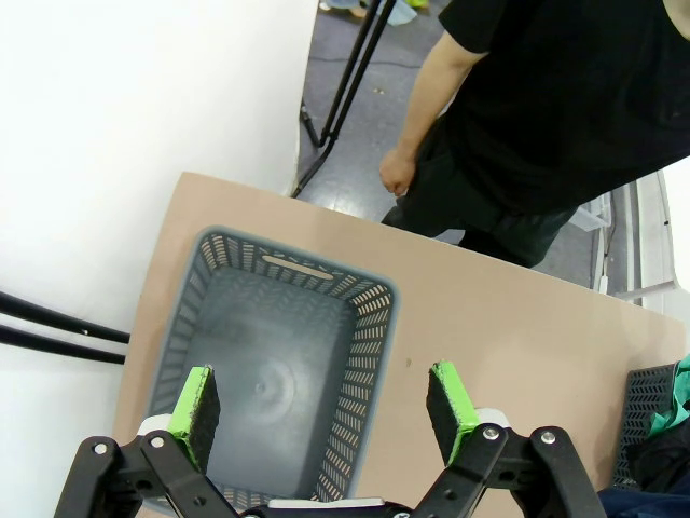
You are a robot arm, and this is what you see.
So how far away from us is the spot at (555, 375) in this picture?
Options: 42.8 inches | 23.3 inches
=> 23.3 inches
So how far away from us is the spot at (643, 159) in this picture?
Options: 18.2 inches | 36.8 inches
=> 18.2 inches
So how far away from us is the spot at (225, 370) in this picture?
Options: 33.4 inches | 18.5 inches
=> 18.5 inches
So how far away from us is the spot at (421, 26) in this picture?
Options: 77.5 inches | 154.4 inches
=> 77.5 inches
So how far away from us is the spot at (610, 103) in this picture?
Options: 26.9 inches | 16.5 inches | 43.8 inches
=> 16.5 inches
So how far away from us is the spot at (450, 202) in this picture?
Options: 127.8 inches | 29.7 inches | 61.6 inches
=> 29.7 inches
